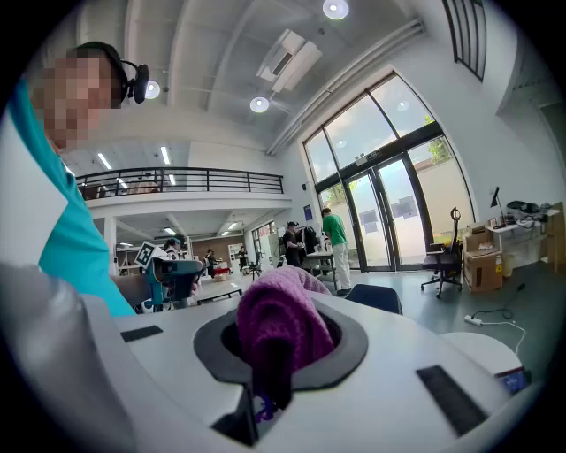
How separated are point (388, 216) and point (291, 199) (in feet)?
10.30

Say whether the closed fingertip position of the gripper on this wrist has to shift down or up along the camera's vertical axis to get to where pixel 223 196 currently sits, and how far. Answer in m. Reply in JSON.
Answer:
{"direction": "up", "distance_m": 0.766}

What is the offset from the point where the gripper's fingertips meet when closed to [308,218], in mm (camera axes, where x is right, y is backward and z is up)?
(748, -4054, 223)

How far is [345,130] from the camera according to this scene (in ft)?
10.29

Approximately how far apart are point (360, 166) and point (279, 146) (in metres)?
3.05

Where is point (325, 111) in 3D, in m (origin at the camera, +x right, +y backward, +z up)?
(1.201, -3.184, 3.358)

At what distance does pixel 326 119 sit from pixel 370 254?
4.16m

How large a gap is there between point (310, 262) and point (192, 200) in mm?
3290

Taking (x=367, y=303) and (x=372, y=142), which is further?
(x=372, y=142)

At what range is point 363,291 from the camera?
2.450 feet

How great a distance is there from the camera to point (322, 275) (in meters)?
3.25

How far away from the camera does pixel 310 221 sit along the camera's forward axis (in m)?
4.07

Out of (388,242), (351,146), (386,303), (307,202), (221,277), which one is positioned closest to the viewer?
(386,303)

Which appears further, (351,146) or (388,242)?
(351,146)

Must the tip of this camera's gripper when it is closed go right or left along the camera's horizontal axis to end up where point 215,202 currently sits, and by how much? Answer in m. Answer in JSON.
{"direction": "left", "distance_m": 1.791}

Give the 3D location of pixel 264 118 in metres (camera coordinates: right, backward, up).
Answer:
(-0.769, -4.333, 4.078)

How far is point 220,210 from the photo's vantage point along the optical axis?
131.55 inches

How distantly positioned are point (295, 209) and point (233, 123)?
4.15m

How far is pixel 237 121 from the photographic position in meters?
4.31

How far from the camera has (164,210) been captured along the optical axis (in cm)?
239.6

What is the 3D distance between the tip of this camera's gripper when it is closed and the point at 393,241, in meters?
3.41

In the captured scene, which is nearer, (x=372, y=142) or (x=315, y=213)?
(x=372, y=142)

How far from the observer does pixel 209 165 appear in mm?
3630

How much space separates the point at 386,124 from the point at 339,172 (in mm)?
1725

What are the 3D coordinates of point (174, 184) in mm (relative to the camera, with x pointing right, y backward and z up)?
(-3026, -2968, 1072)

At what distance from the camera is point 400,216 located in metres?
2.33

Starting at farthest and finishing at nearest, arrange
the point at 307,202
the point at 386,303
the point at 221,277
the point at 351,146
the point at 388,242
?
the point at 307,202 → the point at 351,146 → the point at 388,242 → the point at 221,277 → the point at 386,303
